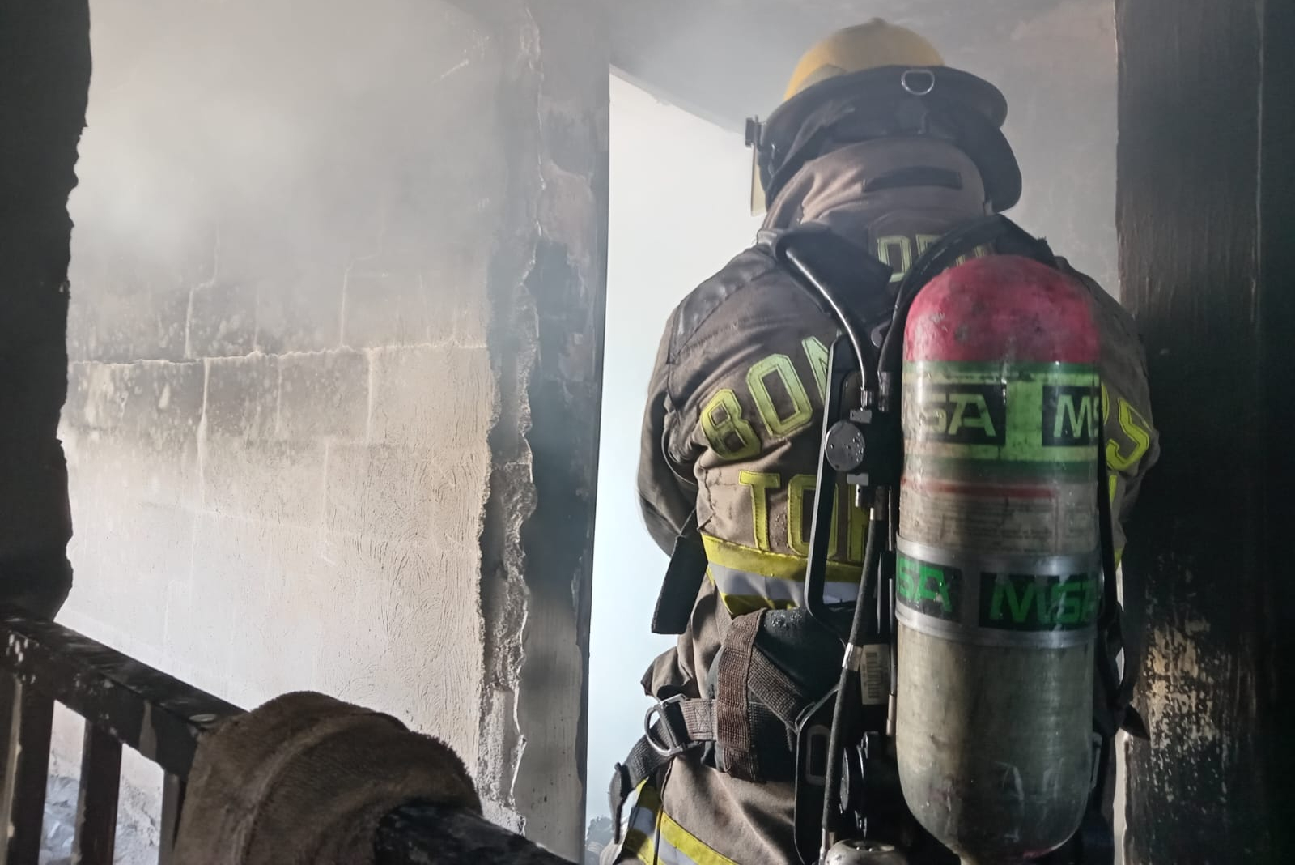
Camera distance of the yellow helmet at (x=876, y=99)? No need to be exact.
approximately 1061 mm

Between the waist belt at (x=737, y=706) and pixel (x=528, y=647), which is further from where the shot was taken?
pixel (x=528, y=647)

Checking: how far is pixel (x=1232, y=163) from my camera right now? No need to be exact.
approximately 960 mm

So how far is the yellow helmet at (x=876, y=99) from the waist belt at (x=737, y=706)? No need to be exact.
approximately 661 mm

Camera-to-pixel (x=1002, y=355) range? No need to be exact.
approximately 693 mm

